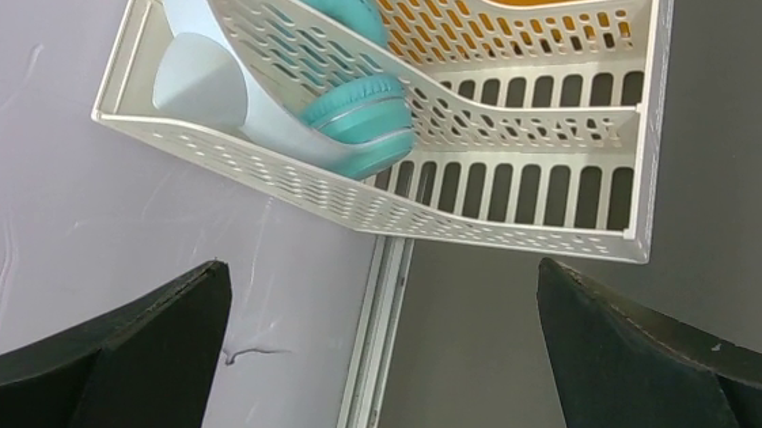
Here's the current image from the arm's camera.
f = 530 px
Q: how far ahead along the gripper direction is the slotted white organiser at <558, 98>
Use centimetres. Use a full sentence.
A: In the gripper's forward direction, the gap from the tips to the slotted white organiser at <558, 98> measures 27.3 centimetres.
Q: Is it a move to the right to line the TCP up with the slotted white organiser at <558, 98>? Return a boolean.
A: True
